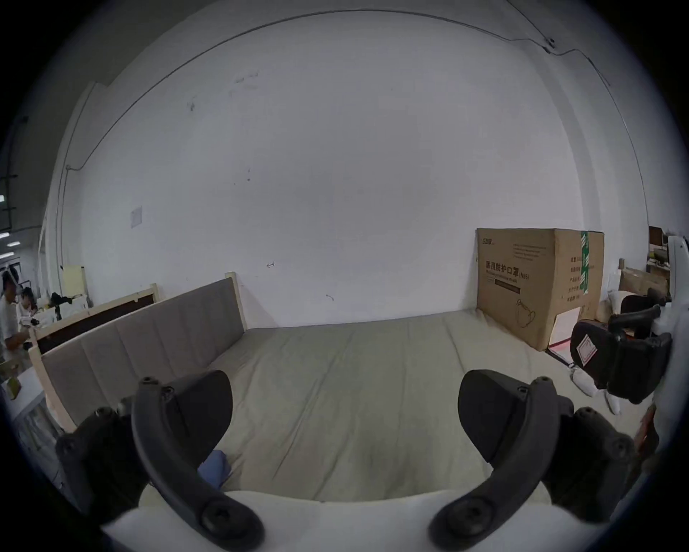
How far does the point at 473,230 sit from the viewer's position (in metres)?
1.039

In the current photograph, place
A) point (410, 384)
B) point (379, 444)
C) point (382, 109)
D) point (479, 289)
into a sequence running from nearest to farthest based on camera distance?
point (379, 444) → point (410, 384) → point (382, 109) → point (479, 289)

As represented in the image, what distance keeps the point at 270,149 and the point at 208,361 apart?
1205 mm

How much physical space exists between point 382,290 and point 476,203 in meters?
0.778

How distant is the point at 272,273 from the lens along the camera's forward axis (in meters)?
1.164

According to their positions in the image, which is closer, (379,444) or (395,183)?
(379,444)

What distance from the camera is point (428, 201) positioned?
1.027 metres

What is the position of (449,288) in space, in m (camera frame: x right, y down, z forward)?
(0.622, 0.070, 1.117)

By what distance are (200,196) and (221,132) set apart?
1.544ft

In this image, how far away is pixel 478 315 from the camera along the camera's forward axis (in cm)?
99.9

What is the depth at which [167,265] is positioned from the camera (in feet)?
3.959

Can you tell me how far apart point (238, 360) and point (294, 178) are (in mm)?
996

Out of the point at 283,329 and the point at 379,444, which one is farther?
the point at 283,329

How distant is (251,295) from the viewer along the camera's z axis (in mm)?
1200

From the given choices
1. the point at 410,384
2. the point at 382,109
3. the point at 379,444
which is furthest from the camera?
the point at 382,109

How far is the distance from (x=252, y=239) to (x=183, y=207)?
665 mm

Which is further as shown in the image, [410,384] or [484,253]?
[484,253]

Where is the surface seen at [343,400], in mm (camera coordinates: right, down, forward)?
(-5, 381, 561)

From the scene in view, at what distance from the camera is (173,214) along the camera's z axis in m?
1.127

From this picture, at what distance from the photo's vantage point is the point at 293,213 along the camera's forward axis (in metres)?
1.089

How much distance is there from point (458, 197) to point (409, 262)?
0.489 metres

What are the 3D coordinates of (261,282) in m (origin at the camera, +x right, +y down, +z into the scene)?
(-0.511, 0.034, 1.179)

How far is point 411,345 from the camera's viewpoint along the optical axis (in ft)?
2.742
